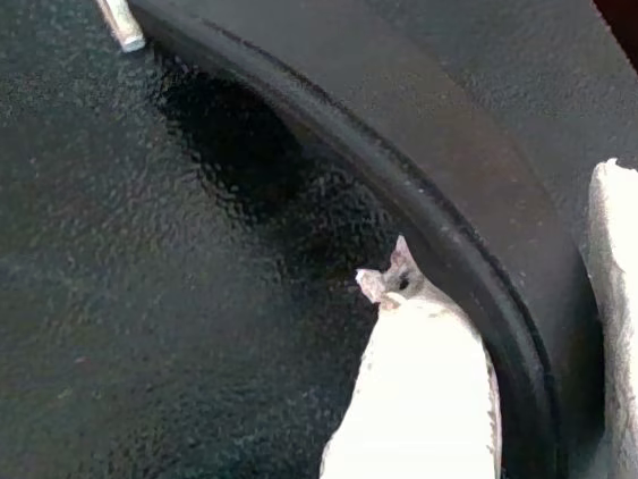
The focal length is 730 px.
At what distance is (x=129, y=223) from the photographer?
5.97 inches

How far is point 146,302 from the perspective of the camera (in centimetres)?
14.8

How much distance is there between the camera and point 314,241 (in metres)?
0.15

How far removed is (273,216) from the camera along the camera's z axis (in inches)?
6.02

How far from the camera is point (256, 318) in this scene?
0.15 metres

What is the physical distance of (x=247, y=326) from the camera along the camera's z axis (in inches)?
5.85

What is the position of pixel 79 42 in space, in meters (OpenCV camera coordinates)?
(-0.046, -0.039, 0.154)

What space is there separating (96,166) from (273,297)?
42 millimetres

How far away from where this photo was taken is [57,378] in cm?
14.3

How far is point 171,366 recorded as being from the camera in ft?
0.48

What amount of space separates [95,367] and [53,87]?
0.06 m

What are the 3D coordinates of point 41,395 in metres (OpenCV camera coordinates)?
(-0.048, 0.028, 0.141)

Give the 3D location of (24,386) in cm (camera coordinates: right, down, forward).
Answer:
(-5.0, 2.6, 14.1)

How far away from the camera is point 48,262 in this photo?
148 mm
